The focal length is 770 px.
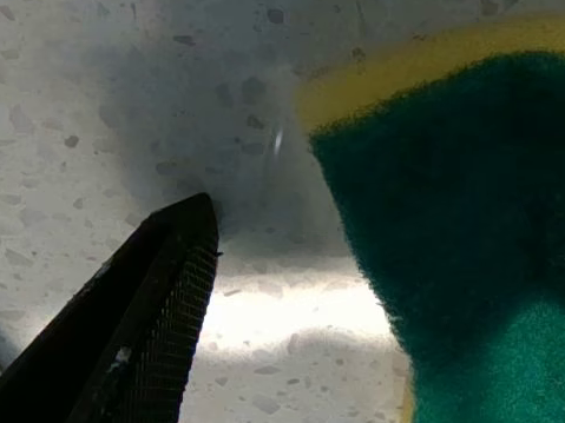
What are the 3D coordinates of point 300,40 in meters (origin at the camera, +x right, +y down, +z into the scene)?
(0.003, -0.025, 0.118)

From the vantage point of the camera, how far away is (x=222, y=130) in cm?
12.8

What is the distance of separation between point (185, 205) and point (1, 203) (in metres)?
0.03

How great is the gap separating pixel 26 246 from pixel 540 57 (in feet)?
0.31

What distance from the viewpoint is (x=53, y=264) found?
14.8 centimetres

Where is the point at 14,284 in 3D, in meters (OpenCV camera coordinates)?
(-0.047, 0.013, 0.151)

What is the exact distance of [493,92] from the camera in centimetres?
11.3

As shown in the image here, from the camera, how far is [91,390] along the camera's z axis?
89 millimetres

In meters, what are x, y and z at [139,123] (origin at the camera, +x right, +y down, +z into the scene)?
(-0.021, -0.014, 0.129)

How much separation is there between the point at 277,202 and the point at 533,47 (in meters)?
0.05

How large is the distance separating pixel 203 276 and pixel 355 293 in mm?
35

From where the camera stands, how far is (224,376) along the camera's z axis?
0.16m

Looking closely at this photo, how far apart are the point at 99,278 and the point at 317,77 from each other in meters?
0.04

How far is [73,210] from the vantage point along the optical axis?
140 millimetres

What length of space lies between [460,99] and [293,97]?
26 millimetres

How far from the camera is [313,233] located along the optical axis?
0.458 feet

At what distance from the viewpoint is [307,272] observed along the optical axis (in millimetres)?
145

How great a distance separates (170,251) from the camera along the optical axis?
0.11 metres
